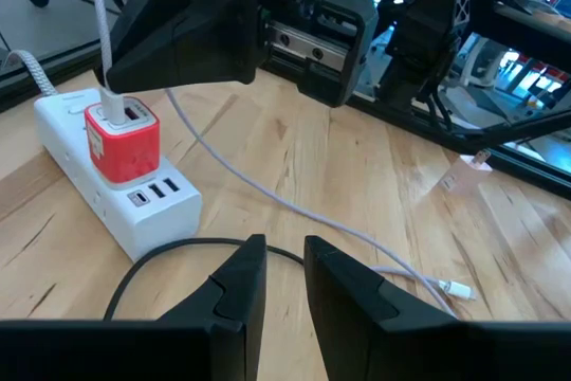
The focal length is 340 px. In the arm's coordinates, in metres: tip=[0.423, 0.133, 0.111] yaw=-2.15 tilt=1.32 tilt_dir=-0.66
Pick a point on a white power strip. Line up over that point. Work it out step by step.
White power strip: at (143, 201)
Going straight down, the gripper lands: below the picture
Error right in the picture: about -0.062 m
Error up in the picture: about 0.082 m
Picture right, in the arm's axes = (cos(yaw), sin(yaw)) = (cos(-2.15), sin(-2.15)) = (-0.547, -0.837)
Picture up, in the arm's axes = (-sin(yaw), cos(yaw)) = (0.837, -0.547)
Move = error right * picture right + error up * picture up = -0.062 * (-0.547, -0.837) + 0.082 * (0.837, -0.547) = (0.103, 0.007) m
New position = tip + move = (0.423, 0.133) + (0.103, 0.007) = (0.526, 0.140) m
Length of the move = sqrt(0.103^2 + 0.007^2) = 0.103 m
Lined up to begin with (within 0.02 m)? 0.103 >= 0.02, so no
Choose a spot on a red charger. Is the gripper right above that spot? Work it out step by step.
Red charger: at (124, 143)
Going straight down, the gripper lands: below the picture
Error right in the picture: about -0.078 m
Error up in the picture: about 0.088 m
Picture right, in the arm's axes = (cos(yaw), sin(yaw)) = (cos(-2.15), sin(-2.15)) = (-0.547, -0.837)
Picture up, in the arm's axes = (-sin(yaw), cos(yaw)) = (0.837, -0.547)
Move = error right * picture right + error up * picture up = -0.078 * (-0.547, -0.837) + 0.088 * (0.837, -0.547) = (0.116, 0.017) m
New position = tip + move = (0.423, 0.133) + (0.116, 0.017) = (0.539, 0.150) m
Length of the move = sqrt(0.116^2 + 0.017^2) = 0.117 m
Lined up (within 0.02 m)? 0.117 >= 0.02, so no
